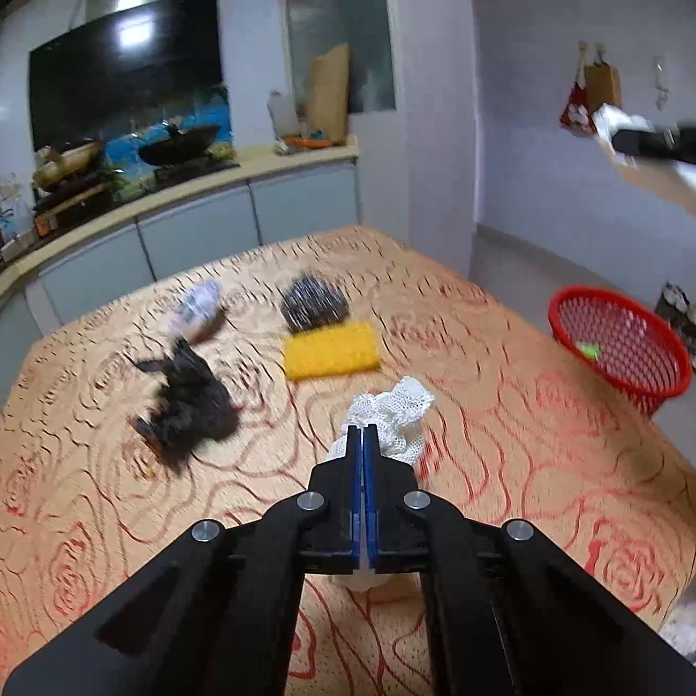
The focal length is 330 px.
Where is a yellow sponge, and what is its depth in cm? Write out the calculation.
Location: (343, 349)
Edge pixels: (284, 359), (376, 343)
Span in the image = sqrt((376 - 284)^2 + (359 - 343)^2) = 93 px
Real span ≈ 7.7 cm
Distance = focal length * real span / span in the image = 330 * 7.7 / 93 = 27.3 cm
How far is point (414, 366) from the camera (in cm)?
26.9
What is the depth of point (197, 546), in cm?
5.9
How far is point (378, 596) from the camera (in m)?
0.136
